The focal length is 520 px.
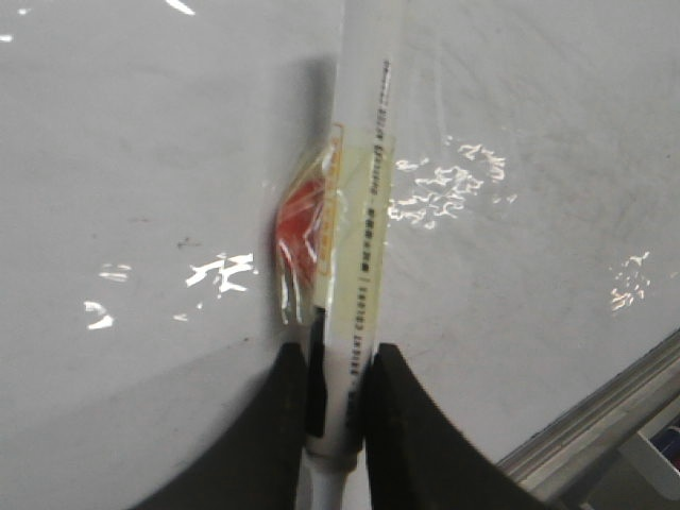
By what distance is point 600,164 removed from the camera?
0.663ft

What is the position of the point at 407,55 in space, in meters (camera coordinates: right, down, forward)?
(0.020, -0.054, 0.161)

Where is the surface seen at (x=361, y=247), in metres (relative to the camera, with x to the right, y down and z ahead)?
(0.005, 0.003, 0.116)

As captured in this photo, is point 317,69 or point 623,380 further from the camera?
point 623,380

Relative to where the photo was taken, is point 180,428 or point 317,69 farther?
point 317,69

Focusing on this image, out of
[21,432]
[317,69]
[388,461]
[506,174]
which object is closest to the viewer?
[388,461]

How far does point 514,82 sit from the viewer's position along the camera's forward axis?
7.18 inches

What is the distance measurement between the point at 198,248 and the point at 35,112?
45 millimetres

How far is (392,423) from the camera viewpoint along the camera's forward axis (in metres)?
0.084

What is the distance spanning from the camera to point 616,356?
0.200 metres

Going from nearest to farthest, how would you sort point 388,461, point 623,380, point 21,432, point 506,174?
point 388,461 → point 21,432 → point 506,174 → point 623,380

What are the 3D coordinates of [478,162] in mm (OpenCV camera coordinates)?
(45, -24, 172)

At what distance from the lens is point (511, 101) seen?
0.595 ft

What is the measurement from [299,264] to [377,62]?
0.052m

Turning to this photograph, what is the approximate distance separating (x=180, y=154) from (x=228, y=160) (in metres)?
0.012

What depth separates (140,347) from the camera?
0.394ft

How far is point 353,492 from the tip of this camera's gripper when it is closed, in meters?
0.049

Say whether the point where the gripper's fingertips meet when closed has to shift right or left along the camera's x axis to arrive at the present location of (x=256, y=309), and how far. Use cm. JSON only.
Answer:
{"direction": "left", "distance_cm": 2.1}

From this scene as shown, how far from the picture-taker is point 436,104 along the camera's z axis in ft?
0.542

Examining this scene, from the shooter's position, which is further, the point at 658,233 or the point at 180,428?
the point at 658,233

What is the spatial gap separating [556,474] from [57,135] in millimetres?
177

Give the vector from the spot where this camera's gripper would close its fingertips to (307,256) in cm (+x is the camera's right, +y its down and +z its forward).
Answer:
(-0.8, -2.7, 1.7)

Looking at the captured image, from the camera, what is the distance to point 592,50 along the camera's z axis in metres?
0.204

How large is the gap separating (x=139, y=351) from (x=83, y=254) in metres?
0.025

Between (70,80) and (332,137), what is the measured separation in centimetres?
5.9

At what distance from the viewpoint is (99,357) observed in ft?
0.382

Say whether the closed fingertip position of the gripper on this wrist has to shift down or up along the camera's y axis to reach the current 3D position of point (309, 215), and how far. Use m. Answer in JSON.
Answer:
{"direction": "up", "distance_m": 0.038}
